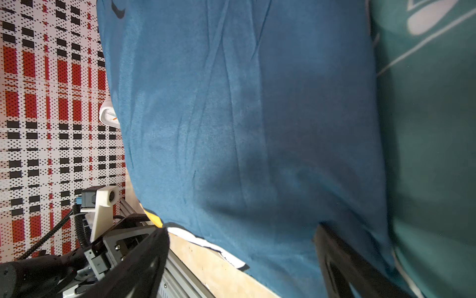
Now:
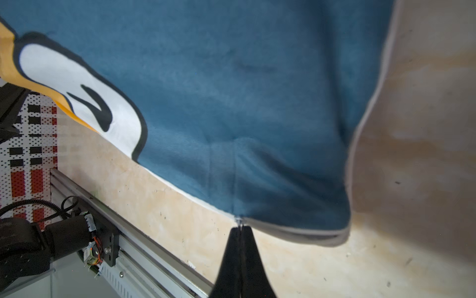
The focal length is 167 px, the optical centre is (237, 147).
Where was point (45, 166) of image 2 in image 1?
[117, 197]
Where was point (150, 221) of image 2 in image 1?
[183, 251]
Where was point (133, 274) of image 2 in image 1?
[172, 287]
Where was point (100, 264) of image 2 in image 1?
hidden
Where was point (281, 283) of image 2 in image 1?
out of view
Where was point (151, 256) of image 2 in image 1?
[183, 275]
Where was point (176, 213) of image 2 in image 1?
[198, 249]
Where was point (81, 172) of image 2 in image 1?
[139, 205]
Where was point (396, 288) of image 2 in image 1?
out of view
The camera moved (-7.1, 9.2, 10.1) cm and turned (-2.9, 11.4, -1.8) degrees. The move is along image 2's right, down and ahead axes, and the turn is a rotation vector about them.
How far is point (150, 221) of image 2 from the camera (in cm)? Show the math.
Same point in image 1: (183, 251)
Lens distortion: small, but non-square pixels can throw off triangulation
Depth ≈ 26.8 cm
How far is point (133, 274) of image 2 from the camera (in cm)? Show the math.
Same point in image 1: (172, 287)
Lens distortion: small, but non-square pixels can throw off triangulation
Depth ≈ 28.2 cm
